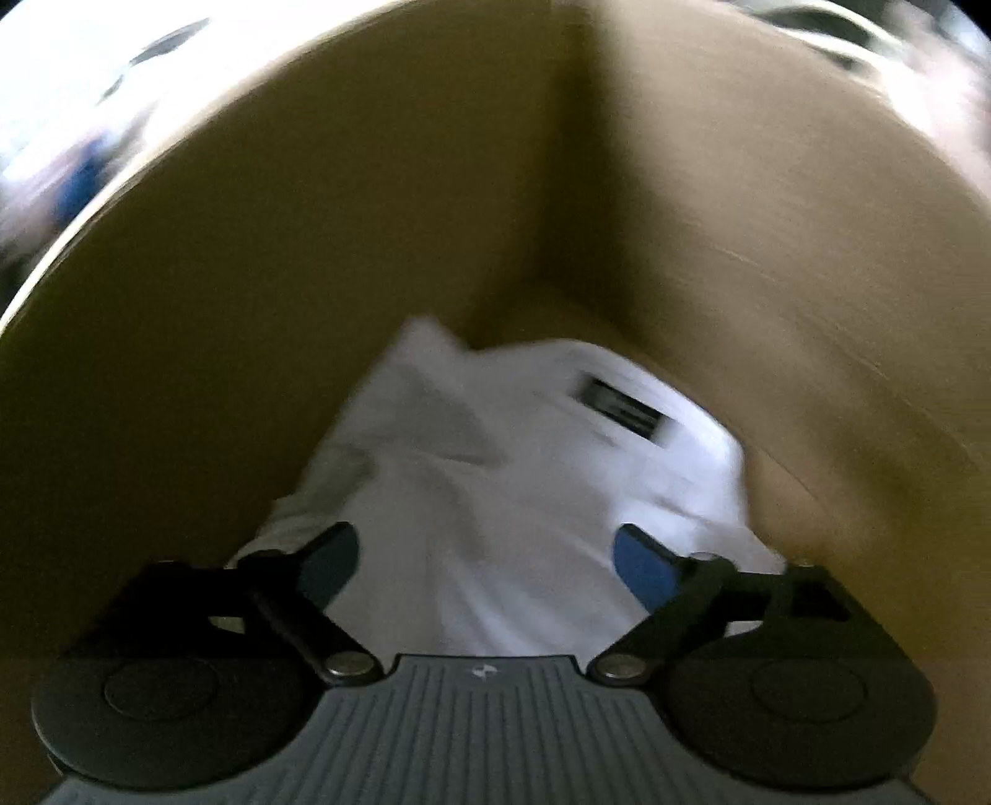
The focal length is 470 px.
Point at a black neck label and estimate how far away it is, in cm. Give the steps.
Location: (623, 417)
Opposite edges: (580, 386), (658, 428)
Size in pixels = sqrt((658 - 580)^2 + (428 - 386)^2) = 89 px
Physical size ≈ 5.0 cm
Distance = focal length * physical size / size in pixels = 470 * 5.0 / 89 = 26.4 cm
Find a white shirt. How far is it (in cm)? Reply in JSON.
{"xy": [515, 471], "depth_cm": 22.7}
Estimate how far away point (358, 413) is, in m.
0.191
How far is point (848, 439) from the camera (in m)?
0.188
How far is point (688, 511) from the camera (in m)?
0.228
